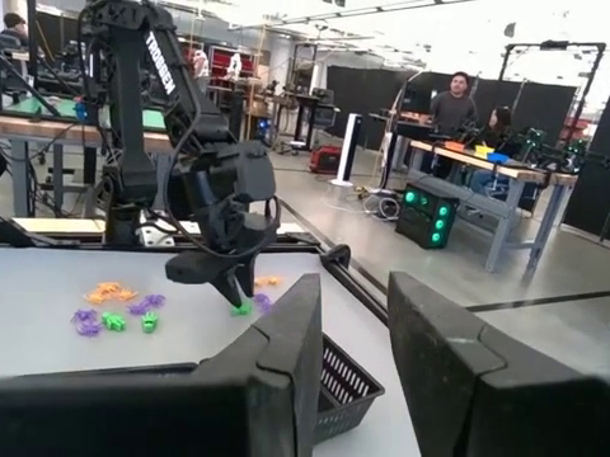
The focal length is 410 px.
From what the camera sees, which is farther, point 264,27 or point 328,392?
point 264,27

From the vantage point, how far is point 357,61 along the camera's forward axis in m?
5.190

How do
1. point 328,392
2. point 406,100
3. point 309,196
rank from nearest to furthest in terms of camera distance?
point 328,392 → point 406,100 → point 309,196

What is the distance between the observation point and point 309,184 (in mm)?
5058

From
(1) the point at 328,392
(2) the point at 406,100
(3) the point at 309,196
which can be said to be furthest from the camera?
(3) the point at 309,196

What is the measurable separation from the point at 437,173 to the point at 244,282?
3607mm

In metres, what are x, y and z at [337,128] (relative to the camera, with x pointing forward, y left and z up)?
(5.397, -0.426, 1.305)

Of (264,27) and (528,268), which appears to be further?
(264,27)

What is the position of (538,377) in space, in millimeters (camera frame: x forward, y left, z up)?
(57, -33, -21)

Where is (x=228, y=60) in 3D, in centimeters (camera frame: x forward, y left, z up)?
(494.5, 92.0, 201.9)

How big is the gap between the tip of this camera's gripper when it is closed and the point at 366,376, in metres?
0.357

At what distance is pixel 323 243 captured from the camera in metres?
0.858

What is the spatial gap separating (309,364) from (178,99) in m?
0.533

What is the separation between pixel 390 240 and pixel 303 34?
3.042m

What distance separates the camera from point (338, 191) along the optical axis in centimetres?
504.5

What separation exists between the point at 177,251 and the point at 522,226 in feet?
12.552

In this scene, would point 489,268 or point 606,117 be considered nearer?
point 489,268

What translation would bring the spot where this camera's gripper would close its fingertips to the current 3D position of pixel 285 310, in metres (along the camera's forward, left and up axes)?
(-0.028, 0.016, 0.002)

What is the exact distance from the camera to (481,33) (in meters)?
4.682

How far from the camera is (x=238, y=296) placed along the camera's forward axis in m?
0.592

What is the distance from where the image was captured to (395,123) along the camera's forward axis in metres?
3.819

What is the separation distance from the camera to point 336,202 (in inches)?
178.19

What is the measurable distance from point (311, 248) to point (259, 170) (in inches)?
14.02

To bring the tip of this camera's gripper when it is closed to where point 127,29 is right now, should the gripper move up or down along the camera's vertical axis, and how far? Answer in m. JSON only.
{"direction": "up", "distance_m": 0.313}

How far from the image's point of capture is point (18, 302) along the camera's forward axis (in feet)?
1.751

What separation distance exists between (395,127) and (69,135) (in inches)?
114.02

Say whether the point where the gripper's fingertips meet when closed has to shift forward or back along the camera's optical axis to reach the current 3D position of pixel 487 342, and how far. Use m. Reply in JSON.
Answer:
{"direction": "back", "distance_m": 0.041}
